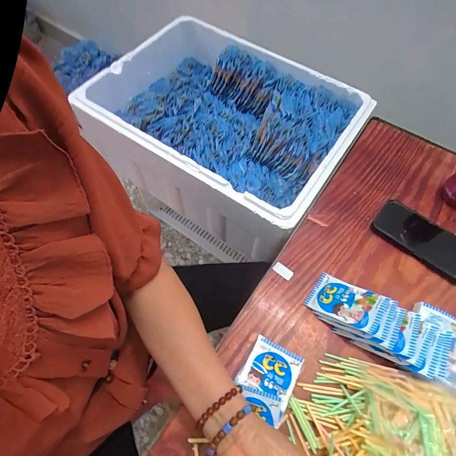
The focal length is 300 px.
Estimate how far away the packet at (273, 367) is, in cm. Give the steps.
Edge pixels: (247, 358), (295, 383)
Physical size ≈ 7.6 cm
Size in pixels = √((295 - 247)² + (383 - 358)²) = 54 px
Depth = focal length · physical size / size in pixels = 300 · 7.6 / 54 = 42.2 cm
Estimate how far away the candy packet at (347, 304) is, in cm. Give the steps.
Edge pixels: (311, 290), (381, 321)
Physical size ≈ 11.6 cm
Size in pixels = √((381 - 311)² + (321 - 290)²) = 77 px
Depth = focal length · physical size / size in pixels = 300 · 11.6 / 77 = 45.2 cm
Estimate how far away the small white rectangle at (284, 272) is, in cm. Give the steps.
Edge pixels: (274, 265), (291, 278)
Physical size ≈ 3.6 cm
Size in pixels = √((291 - 274)² + (278 - 265)²) = 21 px
Depth = focal length · physical size / size in pixels = 300 · 3.6 / 21 = 51.4 cm
